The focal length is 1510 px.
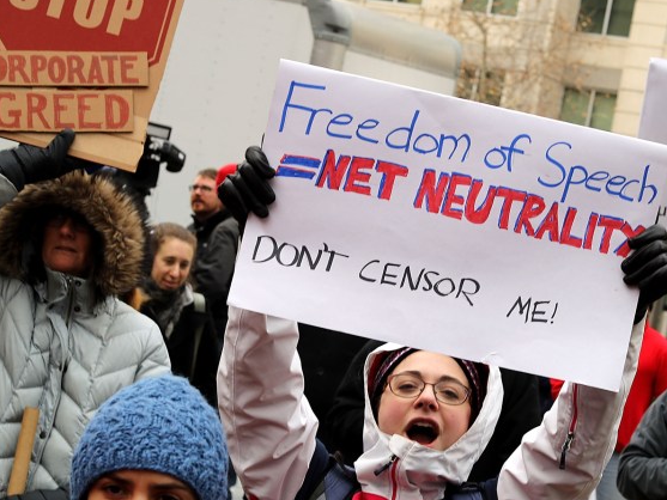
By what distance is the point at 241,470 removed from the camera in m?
3.65

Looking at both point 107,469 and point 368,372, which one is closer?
point 107,469

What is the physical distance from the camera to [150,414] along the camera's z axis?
3.53 meters

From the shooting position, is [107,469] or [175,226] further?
[175,226]

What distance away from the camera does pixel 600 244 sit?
3.69 m

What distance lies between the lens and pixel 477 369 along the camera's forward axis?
4.10 meters

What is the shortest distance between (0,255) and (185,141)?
332 inches

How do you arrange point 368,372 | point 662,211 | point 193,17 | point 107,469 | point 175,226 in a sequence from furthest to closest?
point 193,17 > point 175,226 > point 662,211 > point 368,372 > point 107,469

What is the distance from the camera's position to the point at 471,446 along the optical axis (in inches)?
151

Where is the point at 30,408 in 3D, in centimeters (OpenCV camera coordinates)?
(-99, 52, 500)

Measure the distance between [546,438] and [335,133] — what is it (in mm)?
913

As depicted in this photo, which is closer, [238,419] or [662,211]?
[238,419]

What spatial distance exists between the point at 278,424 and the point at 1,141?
35.2 feet

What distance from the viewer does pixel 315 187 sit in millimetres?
3713

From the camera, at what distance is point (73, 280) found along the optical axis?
525 centimetres

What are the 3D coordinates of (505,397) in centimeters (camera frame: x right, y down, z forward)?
(67, 57, 583)

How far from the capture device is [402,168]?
12.4 ft

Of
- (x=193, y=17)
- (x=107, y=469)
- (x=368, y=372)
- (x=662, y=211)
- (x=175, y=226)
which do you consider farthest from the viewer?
(x=193, y=17)

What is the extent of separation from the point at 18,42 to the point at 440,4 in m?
31.9

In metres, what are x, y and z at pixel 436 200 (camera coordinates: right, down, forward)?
(0.26, -0.12, 3.78)

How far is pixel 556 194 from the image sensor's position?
3758 millimetres

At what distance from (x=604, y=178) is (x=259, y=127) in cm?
978

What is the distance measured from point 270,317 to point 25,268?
1798 mm
